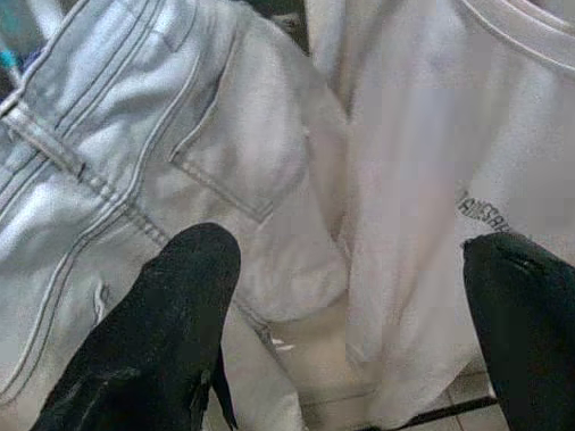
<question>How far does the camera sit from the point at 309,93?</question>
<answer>47.0 cm.</answer>
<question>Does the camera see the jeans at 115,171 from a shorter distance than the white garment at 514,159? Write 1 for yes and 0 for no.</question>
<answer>1</answer>
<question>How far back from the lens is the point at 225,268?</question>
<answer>Looks like 9.6 cm.</answer>
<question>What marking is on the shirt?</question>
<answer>Small dark lettering</answer>
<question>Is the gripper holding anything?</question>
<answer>No, its two dark fingers are apart with nothing gripped between them.</answer>
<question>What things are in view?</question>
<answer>A pair of pale jeans, a light-colored shirt, part of a tiled floor and two dark gripper fingers are in view.</answer>
